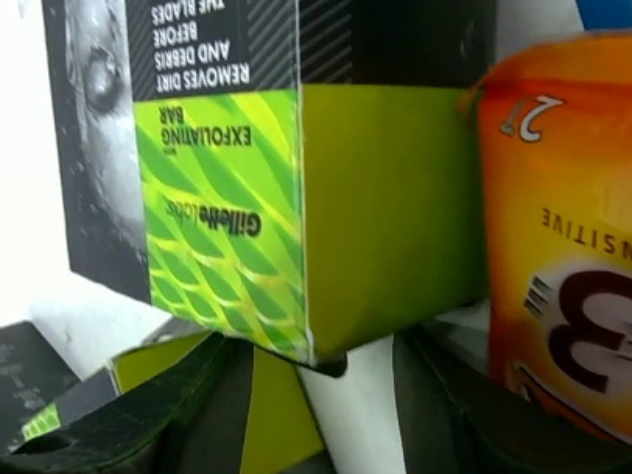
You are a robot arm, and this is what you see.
Prompt: I'm trying to tell which is farther from the camera, pixel (84, 198) or pixel (612, 244).
Response: Pixel (84, 198).

Prompt: Which one is farther, camera-wise: pixel (231, 340) or pixel (407, 39)?
Response: Pixel (231, 340).

Prompt: What margin of depth does pixel (173, 183) have over pixel (582, 53)?
Response: Approximately 0.037 meters.

